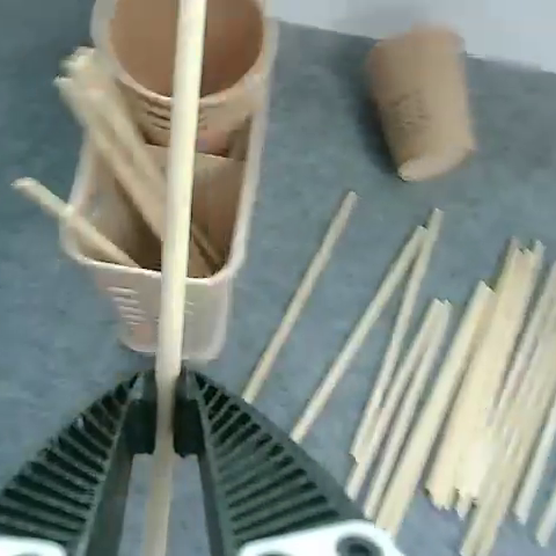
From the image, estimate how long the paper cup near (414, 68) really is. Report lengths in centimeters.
10.5cm

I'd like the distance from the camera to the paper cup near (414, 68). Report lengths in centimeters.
37.2cm

